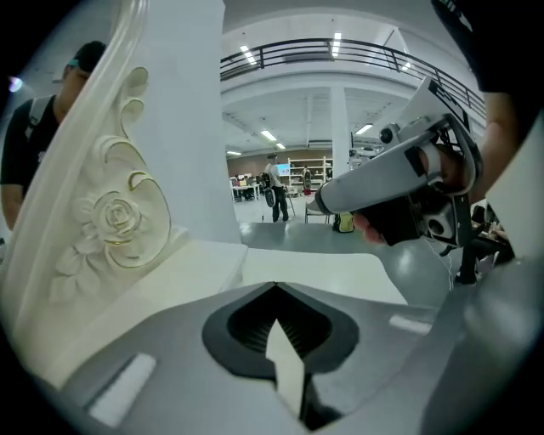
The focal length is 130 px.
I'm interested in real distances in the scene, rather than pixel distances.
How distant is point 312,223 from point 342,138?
5.413 ft

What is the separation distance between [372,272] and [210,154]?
548 mm

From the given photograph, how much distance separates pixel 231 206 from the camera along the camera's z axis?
49.8 centimetres

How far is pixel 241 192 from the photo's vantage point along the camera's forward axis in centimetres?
475.5

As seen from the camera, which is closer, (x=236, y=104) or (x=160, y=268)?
(x=160, y=268)

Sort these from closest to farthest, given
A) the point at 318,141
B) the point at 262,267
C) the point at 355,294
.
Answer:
1. the point at 355,294
2. the point at 262,267
3. the point at 318,141

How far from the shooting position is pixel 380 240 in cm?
10.7

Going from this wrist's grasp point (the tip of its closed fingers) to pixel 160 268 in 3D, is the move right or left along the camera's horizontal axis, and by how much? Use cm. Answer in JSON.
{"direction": "left", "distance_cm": 18.7}

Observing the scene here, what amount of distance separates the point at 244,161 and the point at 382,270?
15.918 ft

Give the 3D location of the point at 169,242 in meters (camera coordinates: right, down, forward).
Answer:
(-0.177, 0.040, 0.183)

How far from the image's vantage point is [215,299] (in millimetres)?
71

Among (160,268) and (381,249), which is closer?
(160,268)

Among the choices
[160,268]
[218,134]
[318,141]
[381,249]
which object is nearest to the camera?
[160,268]

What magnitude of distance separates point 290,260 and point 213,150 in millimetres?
413

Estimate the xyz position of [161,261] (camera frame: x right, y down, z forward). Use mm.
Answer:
(-184, 69, 166)

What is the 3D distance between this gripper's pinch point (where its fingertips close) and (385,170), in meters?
0.12

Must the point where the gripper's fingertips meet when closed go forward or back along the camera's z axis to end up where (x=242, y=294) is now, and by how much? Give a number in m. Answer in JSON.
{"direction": "back", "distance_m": 0.029}

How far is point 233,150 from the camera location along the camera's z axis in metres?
4.11

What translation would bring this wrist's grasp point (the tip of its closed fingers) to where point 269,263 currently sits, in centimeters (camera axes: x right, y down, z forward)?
(-1.6, 5.6, 19.2)

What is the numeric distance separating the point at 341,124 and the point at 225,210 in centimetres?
216.1

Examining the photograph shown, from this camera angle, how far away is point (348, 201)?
78 mm

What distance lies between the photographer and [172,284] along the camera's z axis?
5.21 inches

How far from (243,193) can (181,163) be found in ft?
15.29

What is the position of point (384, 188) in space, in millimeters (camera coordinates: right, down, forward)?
(70, -19, 65)

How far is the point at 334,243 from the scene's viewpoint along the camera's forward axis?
1821 millimetres

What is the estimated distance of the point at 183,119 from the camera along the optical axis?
23.5 centimetres

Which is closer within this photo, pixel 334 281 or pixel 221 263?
pixel 221 263
